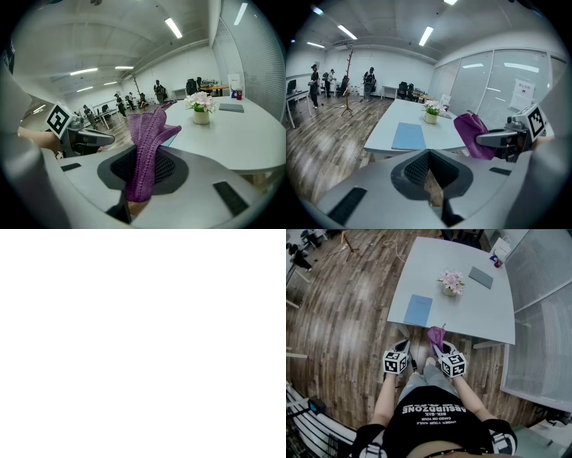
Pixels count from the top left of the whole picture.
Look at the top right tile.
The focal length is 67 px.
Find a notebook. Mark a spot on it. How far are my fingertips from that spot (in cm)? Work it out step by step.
Where the fingertips would meet: pixel (433, 146), depth ≈ 11.0 cm
Notebook: pixel (409, 136), depth ≈ 33.4 cm
Forward = object depth - fingertip depth = 33.4 - 11.0 = 22.4 cm
Right of the fingertips ≈ -10.7 cm
Down from the fingertips ≈ 5.6 cm
Total distance = sqrt(forward^2 + right^2 + down^2) = sqrt(22.4^2 + (-10.7)^2 + 5.6^2) = 25.4 cm
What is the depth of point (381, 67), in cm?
291.9
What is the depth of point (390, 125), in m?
0.378
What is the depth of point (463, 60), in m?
1.604
